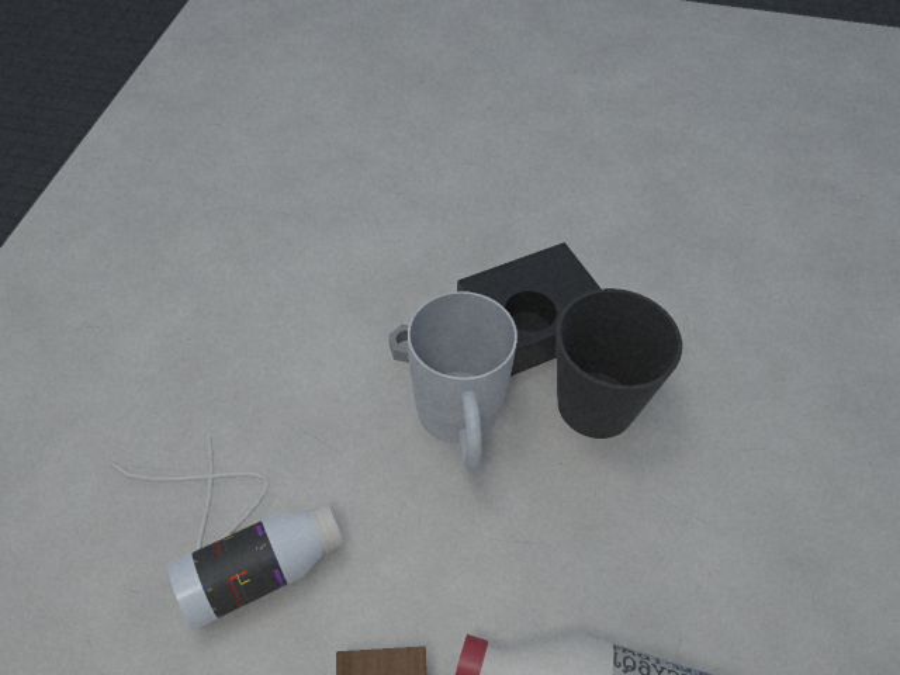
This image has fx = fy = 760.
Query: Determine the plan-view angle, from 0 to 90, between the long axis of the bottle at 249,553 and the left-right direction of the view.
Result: 28°
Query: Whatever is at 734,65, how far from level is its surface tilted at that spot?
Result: 0°
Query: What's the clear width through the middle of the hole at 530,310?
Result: 4 centimetres
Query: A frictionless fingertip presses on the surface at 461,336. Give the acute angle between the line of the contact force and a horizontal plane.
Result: 3°
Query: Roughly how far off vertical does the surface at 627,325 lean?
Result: 9°
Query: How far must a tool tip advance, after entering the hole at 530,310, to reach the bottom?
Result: 3 centimetres
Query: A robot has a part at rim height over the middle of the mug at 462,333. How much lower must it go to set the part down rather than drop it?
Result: 9 centimetres
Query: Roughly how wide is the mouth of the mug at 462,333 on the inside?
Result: 7 centimetres
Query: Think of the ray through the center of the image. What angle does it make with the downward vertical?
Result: 36°
